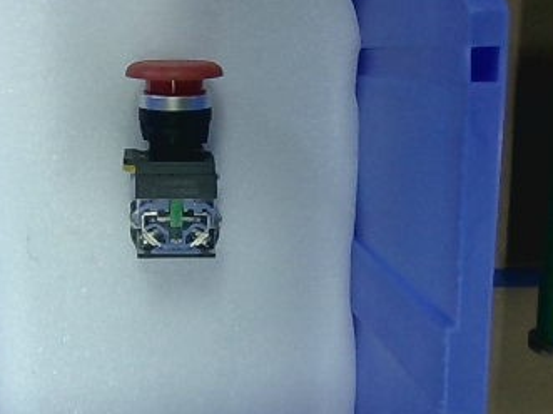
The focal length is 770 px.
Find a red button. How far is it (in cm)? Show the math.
Location: (167, 79)
Endpoints: (131, 78), (216, 78)
Span in the image = 216 - 131 = 85 px
Physical span ≈ 3.3 cm
Depth = focal length × physical span / span in the image = 770 × 3.3 / 85 = 29.9 cm
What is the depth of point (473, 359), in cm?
24.0
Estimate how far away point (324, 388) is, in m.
0.357
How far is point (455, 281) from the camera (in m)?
0.238
